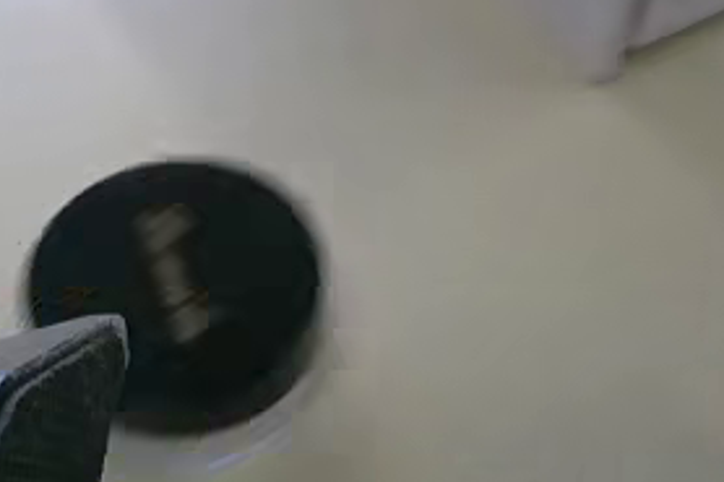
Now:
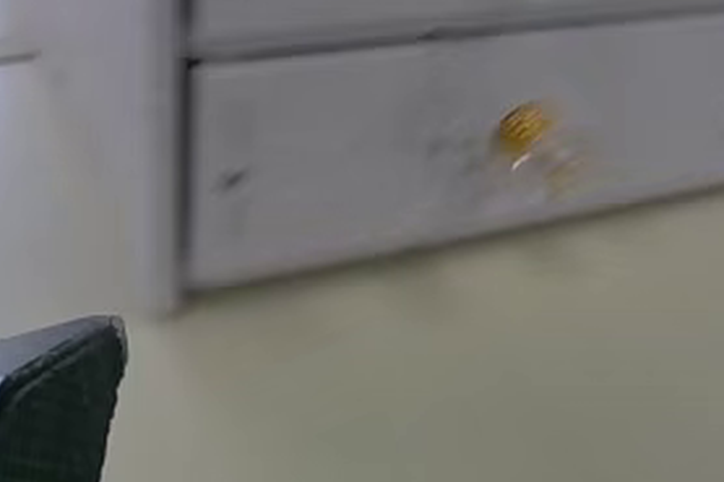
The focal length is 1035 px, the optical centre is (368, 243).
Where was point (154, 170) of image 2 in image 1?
out of view
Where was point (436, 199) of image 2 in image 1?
out of view
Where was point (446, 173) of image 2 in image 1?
out of view
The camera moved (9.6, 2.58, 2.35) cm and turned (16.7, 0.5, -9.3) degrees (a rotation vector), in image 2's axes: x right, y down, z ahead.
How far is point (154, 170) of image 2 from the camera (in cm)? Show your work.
In image 1: out of view, so can't triangulate
Depth by eye: about 19.2 cm
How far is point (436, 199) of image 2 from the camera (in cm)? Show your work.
In image 1: out of view, so can't triangulate
Depth by eye: about 22.5 cm
